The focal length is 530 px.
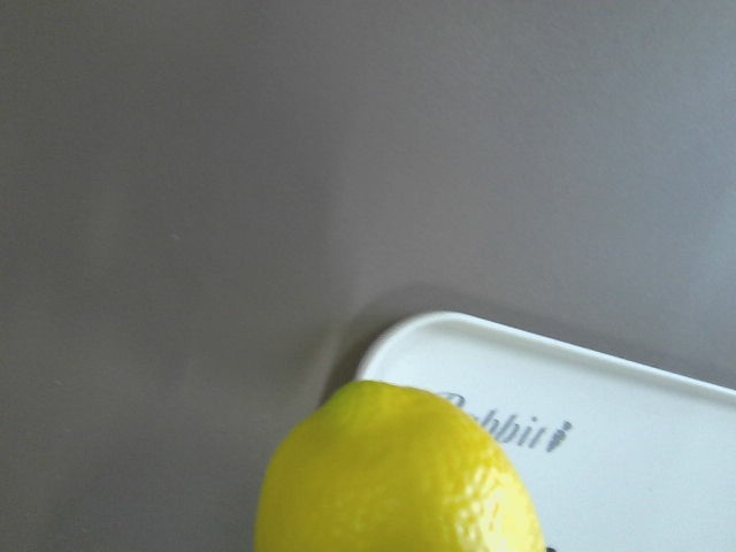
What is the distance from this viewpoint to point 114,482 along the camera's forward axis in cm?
19.3

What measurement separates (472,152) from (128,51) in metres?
0.129

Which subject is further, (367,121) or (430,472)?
(367,121)

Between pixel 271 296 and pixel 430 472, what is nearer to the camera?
pixel 430 472

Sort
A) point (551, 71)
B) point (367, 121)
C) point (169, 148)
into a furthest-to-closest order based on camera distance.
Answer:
point (551, 71) → point (367, 121) → point (169, 148)

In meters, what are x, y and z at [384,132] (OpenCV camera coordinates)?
(0.006, -0.055, 0.202)

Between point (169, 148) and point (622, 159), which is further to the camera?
point (622, 159)

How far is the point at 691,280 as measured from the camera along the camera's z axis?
10.64 inches

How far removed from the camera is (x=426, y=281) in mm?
219

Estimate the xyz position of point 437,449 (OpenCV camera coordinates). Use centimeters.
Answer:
(1.6, 3.9, 12.3)

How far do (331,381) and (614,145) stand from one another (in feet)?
0.531

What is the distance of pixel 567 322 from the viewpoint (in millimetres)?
248

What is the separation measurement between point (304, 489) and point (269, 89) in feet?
0.432

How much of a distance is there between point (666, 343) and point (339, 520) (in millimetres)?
221

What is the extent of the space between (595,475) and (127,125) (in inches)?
10.20

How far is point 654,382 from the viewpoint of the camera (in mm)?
271

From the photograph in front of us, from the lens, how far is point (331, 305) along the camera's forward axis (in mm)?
208

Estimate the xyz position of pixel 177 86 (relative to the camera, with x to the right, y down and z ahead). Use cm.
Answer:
(-6.3, -6.4, 17.7)

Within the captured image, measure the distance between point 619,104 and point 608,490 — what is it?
18.9cm

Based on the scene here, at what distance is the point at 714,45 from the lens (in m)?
0.249

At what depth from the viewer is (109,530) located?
7.67 inches

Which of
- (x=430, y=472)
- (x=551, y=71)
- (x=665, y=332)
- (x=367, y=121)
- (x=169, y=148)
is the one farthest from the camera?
(x=665, y=332)

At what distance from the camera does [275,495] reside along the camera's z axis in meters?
0.133
